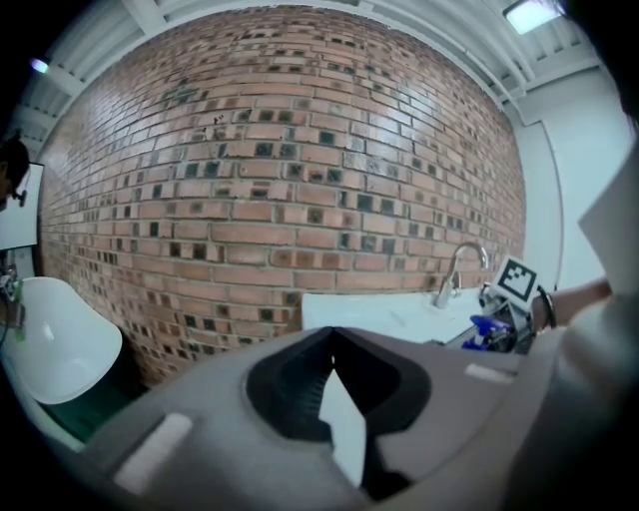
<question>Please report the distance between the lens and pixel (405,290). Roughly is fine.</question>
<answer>50 cm from the camera.</answer>
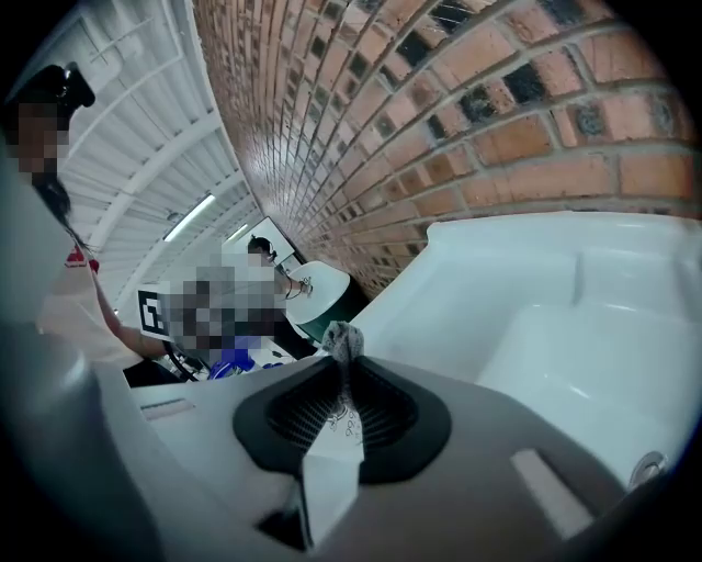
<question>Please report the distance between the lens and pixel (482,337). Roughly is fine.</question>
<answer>17 cm from the camera.</answer>
